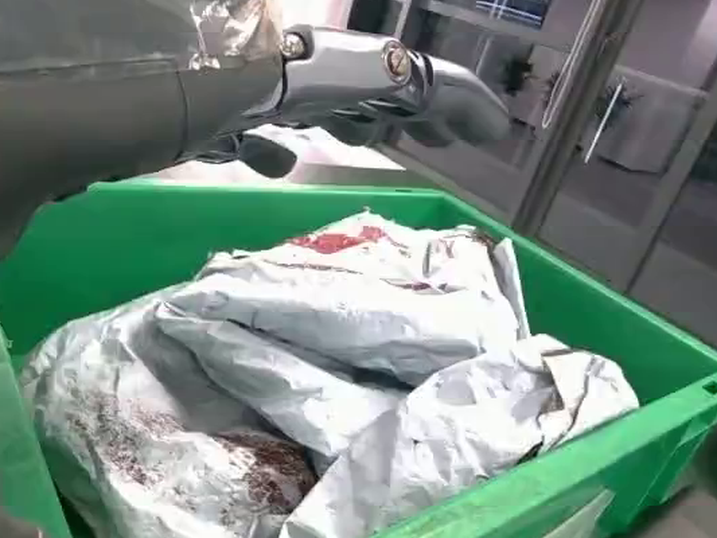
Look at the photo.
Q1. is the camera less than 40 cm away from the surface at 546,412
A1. yes

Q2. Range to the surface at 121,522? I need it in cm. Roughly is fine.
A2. 20 cm

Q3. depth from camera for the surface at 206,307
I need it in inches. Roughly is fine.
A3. 11 in

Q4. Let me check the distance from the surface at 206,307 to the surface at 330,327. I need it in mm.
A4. 59 mm

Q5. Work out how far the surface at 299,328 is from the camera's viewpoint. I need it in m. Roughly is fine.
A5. 0.27 m

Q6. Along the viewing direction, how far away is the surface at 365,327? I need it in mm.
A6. 268 mm

